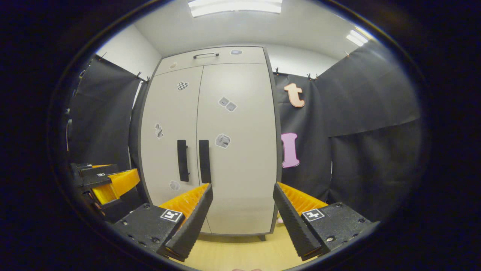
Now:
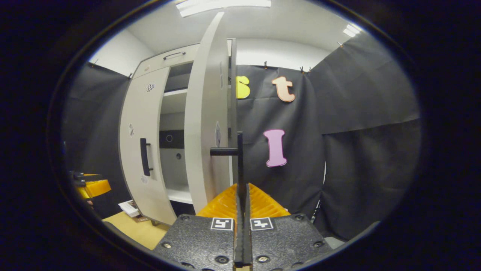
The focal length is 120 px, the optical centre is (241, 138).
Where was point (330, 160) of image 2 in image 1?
[336, 160]
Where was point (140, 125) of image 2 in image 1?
[172, 125]
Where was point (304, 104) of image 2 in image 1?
[312, 110]
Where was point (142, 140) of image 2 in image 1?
[180, 142]
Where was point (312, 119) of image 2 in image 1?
[320, 123]
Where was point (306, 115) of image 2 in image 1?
[314, 119]
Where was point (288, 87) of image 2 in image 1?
[299, 93]
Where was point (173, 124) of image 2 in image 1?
hidden
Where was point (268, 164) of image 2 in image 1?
[283, 165]
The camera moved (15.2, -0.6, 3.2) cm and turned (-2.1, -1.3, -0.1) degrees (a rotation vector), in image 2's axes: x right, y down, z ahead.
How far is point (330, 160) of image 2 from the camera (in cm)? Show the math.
Same point in image 1: (336, 160)
Lens distortion: too large to triangulate
Depth by eye: about 77.3 cm
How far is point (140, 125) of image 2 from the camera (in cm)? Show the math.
Same point in image 1: (172, 125)
Lens distortion: too large to triangulate
Depth by eye: about 33.2 cm
